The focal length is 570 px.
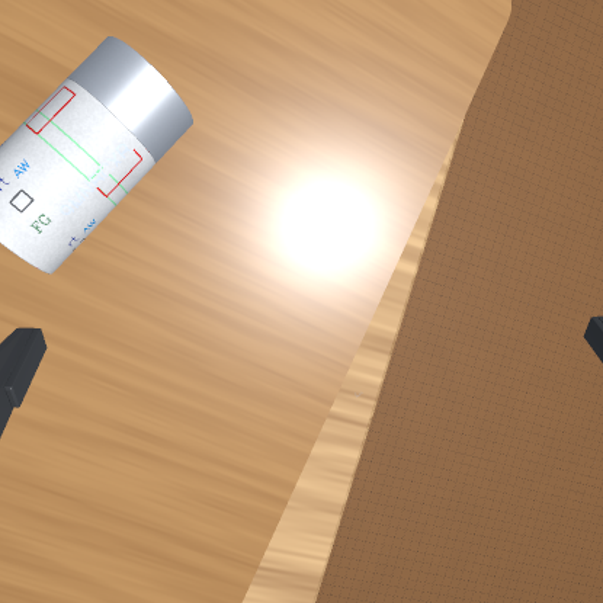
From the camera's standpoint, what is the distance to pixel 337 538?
1.22 metres

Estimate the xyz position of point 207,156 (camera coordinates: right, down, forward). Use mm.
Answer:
(-31, -48, 185)

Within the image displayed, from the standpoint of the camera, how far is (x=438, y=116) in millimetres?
206

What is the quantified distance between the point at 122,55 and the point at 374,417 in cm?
113.3

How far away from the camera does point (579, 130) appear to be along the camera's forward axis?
128.4 cm

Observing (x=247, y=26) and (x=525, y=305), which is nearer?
(x=247, y=26)

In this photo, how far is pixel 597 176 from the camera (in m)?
1.31

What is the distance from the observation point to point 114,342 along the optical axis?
18.2 cm

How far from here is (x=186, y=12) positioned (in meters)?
0.18

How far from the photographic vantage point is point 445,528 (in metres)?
1.29

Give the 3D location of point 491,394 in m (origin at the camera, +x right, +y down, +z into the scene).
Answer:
(0.423, 0.206, 1.289)

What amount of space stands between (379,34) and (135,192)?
0.10m

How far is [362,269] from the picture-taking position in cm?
20.4

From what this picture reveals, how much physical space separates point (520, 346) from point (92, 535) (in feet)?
4.08

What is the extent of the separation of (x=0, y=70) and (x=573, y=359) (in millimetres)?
1390

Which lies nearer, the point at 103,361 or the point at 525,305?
the point at 103,361
